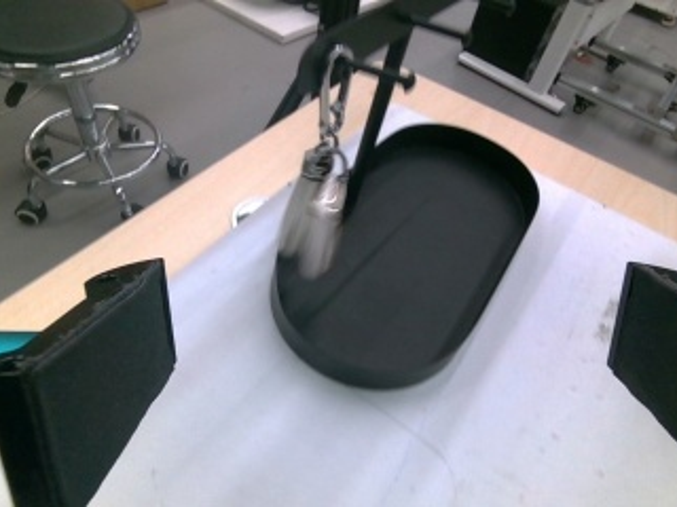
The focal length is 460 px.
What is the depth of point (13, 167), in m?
1.228
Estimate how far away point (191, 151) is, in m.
1.407
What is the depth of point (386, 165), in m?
0.447
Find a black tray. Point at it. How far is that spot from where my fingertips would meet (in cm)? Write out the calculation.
Where the fingertips would meet: pixel (384, 283), depth ≈ 11.4 cm
Black tray: pixel (373, 322), depth ≈ 33.2 cm
Forward = object depth - fingertip depth = 33.2 - 11.4 = 21.8 cm
Right of the fingertips ≈ 1.1 cm
Down from the fingertips ≈ 4.2 cm
Total distance = sqrt(forward^2 + right^2 + down^2) = sqrt(21.8^2 + 1.1^2 + 4.2^2) = 22.2 cm
